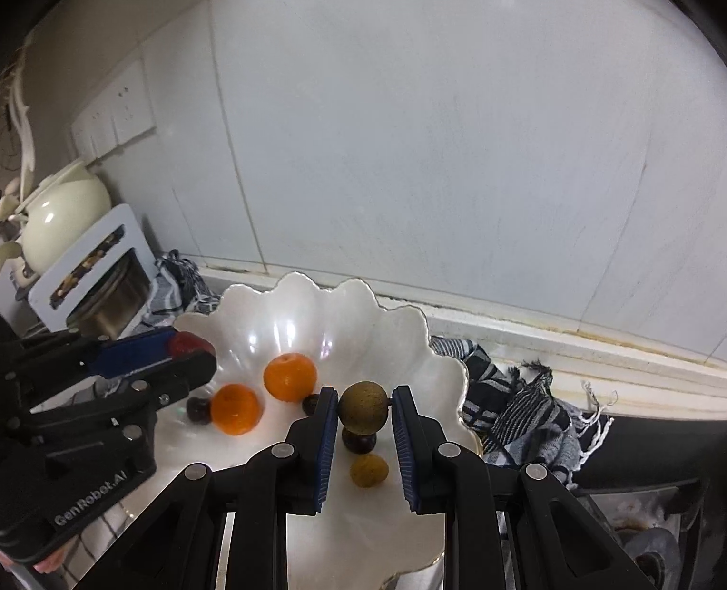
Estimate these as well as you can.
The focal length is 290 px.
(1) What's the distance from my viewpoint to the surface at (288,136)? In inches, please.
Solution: Somewhere near 8.0 in.
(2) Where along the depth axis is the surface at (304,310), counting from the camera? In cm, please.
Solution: Its depth is about 27.6 cm.
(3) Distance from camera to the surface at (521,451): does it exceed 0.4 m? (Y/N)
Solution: N
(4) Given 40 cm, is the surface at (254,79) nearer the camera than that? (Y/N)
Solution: Y
